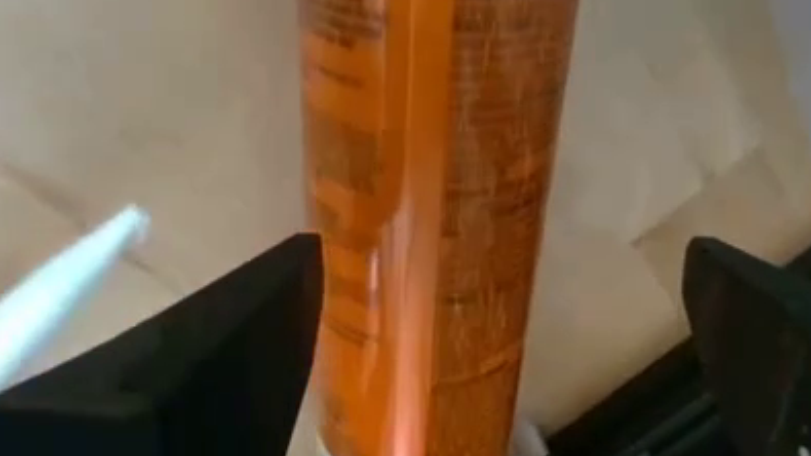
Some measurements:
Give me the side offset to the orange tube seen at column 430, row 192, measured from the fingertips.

left by 13mm

